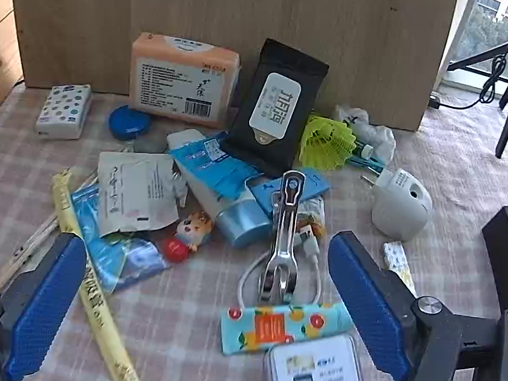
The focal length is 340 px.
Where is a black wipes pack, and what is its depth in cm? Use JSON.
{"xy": [278, 108], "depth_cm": 34.1}
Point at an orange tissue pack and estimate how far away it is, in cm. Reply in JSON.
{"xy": [183, 80], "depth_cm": 34.4}
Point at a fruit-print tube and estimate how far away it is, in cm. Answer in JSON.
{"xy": [283, 326], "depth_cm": 22.5}
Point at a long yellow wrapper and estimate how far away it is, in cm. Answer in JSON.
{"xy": [103, 312], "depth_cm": 22.6}
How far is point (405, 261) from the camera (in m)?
0.26
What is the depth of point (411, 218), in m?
0.27
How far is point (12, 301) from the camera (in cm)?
6.9
